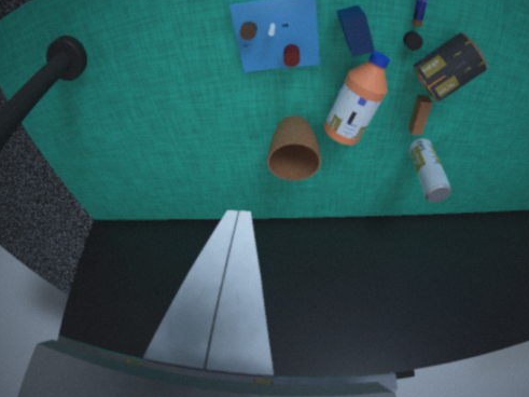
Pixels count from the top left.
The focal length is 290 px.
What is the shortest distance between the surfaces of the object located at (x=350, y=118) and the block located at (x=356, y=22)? about 1.0 cm
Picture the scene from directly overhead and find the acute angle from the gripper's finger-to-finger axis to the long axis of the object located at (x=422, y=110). about 87°
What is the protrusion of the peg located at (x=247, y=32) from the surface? about 1.6 cm
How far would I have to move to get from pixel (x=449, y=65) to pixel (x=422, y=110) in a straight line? about 12.2 cm
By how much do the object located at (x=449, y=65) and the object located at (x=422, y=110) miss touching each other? about 2.0 cm
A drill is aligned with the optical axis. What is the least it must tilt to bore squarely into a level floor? about 52°
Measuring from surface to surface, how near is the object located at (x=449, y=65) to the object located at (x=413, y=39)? about 1.5 cm
